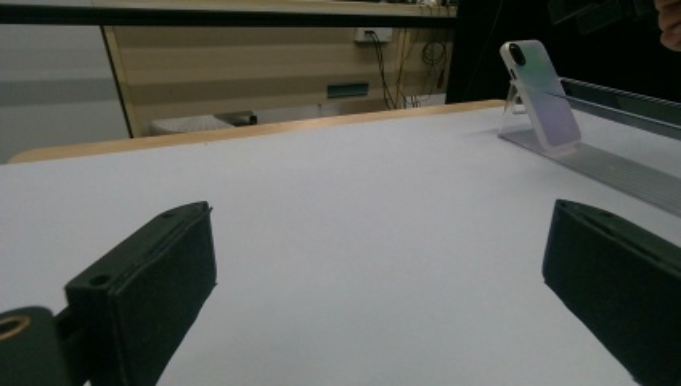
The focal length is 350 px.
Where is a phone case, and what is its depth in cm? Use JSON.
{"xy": [540, 97], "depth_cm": 41.4}
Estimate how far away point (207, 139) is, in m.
0.462
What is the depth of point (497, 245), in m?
0.258
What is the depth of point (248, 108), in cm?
144.6
